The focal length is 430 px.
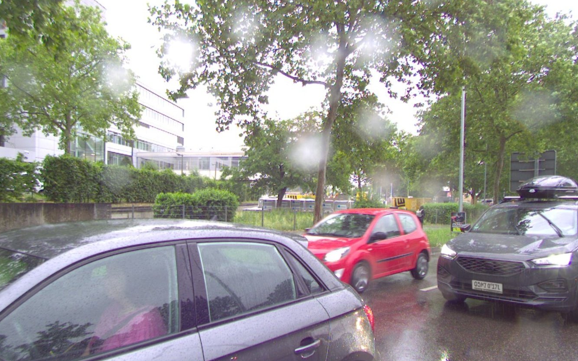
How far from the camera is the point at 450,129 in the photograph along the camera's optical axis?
25.4m

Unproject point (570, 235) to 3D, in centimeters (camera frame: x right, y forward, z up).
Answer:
(391, 653, -76)

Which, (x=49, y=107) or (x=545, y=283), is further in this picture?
(x=49, y=107)

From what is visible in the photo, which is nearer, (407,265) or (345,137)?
(407,265)

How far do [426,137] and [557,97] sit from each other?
23.0 ft

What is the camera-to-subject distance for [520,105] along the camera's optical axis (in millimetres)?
25476

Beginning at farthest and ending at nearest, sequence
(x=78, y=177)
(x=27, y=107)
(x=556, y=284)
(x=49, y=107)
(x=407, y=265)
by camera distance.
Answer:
(x=49, y=107)
(x=27, y=107)
(x=78, y=177)
(x=407, y=265)
(x=556, y=284)

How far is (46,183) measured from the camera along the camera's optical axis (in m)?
16.1

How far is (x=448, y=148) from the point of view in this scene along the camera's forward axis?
2634 centimetres

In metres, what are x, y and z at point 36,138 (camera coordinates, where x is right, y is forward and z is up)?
(-30.40, 48.92, 4.97)

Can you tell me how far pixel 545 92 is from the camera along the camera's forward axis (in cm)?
2331

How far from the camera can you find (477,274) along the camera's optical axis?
249 inches

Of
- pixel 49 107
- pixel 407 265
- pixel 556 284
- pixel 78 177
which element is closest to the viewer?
pixel 556 284

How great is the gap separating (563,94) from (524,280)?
18588mm

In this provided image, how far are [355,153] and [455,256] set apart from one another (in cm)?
1238

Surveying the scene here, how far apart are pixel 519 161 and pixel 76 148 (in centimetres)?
5193

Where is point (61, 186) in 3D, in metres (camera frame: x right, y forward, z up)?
(-9.29, 16.57, -0.23)

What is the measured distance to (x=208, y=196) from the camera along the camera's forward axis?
848 inches

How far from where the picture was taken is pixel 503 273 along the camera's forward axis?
6192 mm

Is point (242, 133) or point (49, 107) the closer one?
point (242, 133)

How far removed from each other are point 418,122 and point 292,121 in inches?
477

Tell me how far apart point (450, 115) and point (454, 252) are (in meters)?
19.6

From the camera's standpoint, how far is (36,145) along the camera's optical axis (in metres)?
48.9
